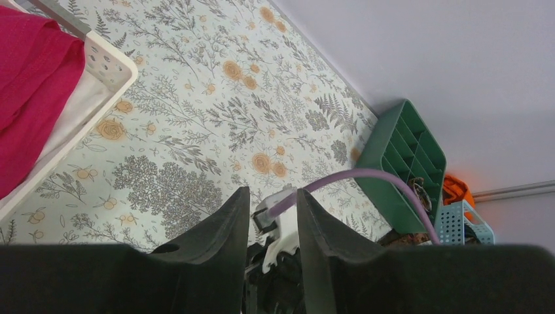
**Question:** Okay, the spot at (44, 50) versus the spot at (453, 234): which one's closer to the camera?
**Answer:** spot at (44, 50)

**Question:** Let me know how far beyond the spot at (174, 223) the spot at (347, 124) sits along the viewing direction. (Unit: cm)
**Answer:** 32.1

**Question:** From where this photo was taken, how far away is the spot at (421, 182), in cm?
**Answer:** 71.4

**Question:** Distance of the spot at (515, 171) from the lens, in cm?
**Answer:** 84.7

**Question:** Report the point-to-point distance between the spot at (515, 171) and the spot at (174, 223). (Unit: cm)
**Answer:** 98.1

